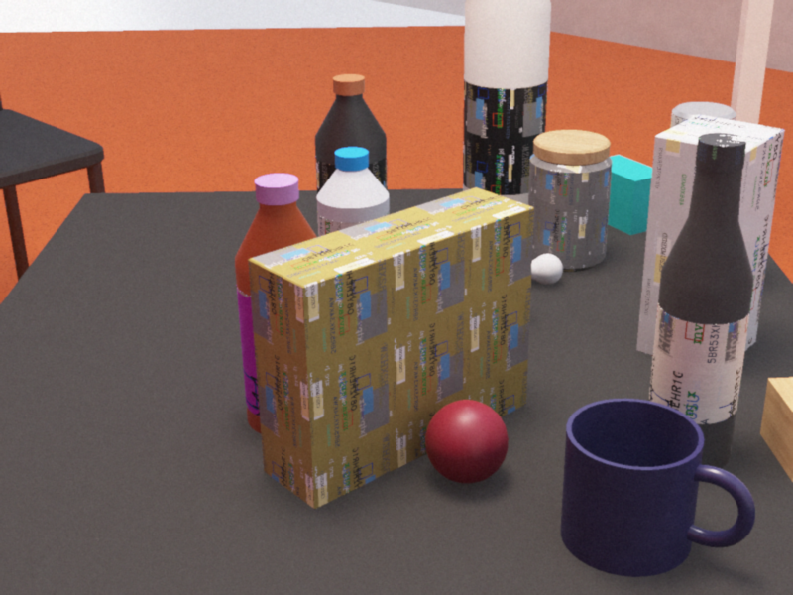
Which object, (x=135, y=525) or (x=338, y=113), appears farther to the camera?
(x=338, y=113)

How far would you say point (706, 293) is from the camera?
71.5 cm

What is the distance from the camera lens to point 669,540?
0.666 meters

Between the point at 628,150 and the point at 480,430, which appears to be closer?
the point at 480,430

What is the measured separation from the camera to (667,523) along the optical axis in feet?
2.162

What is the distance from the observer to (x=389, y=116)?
3897 mm

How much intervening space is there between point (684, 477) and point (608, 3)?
456.3 cm

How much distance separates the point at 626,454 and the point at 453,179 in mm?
2575

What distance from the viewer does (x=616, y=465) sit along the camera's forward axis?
0.644m

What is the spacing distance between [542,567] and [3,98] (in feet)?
12.990

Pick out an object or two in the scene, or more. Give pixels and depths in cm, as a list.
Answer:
- bottle (706,301): 71.7 cm
- ball (466,441): 73.2 cm

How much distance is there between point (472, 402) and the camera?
0.754 m

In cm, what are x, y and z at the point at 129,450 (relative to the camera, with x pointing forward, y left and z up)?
(80.8, 19.4, -11.1)

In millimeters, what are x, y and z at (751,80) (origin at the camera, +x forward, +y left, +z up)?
(2249, -720, 439)

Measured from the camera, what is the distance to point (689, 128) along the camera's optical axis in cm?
87.6

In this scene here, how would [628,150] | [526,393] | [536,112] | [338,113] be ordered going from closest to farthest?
[526,393]
[338,113]
[536,112]
[628,150]

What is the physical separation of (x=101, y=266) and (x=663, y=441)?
0.634 metres

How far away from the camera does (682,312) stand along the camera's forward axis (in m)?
0.728
